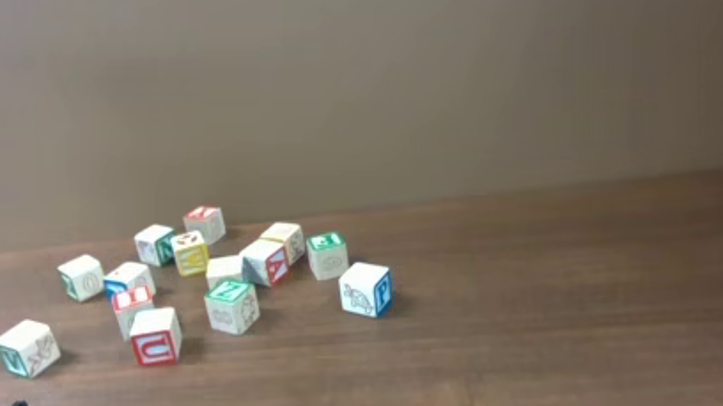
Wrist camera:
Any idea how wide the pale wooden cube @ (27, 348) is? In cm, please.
About 4.2 centimetres across.
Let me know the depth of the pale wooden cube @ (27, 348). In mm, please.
The camera is 433 millimetres from the pale wooden cube @ (27, 348).
